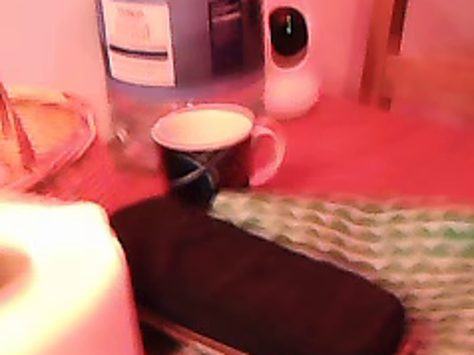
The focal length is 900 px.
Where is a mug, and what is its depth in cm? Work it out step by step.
Location: (204, 142)
Edge pixels: (162, 167), (274, 130)
Size in pixels = sqrt((274 - 162)**2 + (167 - 130)**2) = 118 px
Physical size ~ 10.3 cm
Depth = focal length * physical size / size in pixels = 900 * 10.3 / 118 = 78.6 cm
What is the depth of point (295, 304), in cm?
52.8
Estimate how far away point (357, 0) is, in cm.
109.7
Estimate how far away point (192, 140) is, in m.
0.748
